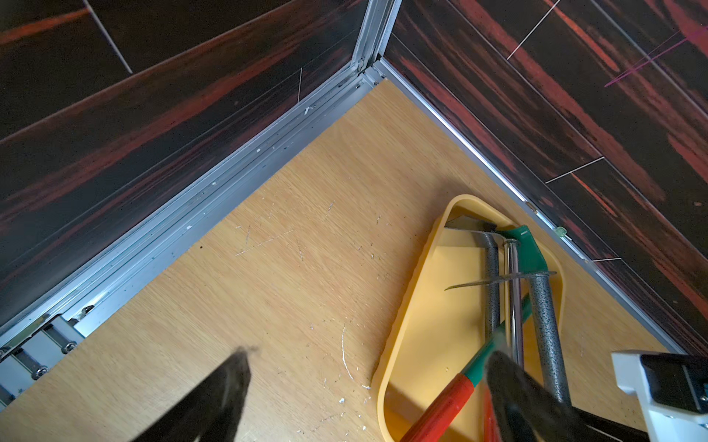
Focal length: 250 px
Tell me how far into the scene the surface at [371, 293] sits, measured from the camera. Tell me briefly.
Somewhere near 39.1 centimeters.
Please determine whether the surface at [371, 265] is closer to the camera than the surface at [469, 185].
yes
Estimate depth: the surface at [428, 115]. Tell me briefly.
It's about 54.6 centimeters away.
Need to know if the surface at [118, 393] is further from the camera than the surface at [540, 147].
no
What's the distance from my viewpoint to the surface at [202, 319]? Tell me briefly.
Roughly 31.7 centimeters.
